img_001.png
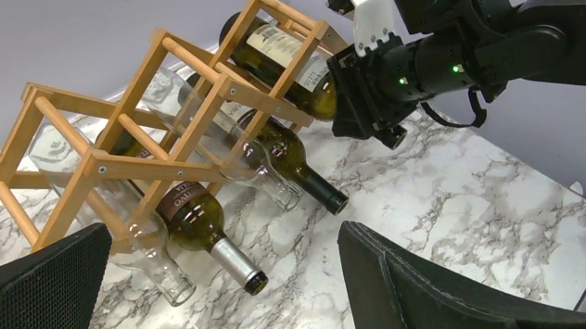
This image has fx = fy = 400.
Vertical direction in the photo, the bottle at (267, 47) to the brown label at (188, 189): down.
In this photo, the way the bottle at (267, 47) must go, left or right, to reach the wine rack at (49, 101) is left.
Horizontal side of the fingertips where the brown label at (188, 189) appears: left
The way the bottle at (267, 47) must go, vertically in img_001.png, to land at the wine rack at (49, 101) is down.
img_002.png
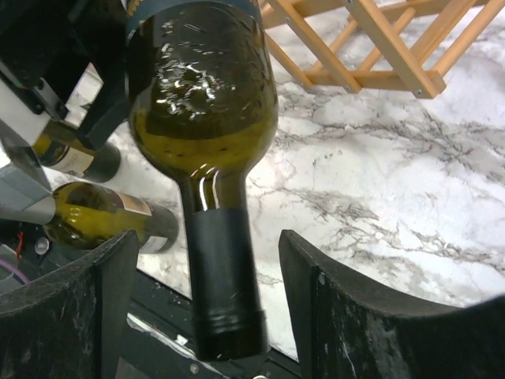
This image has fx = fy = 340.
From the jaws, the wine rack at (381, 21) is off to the right as seen in the photo.
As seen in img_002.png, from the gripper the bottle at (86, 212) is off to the left.
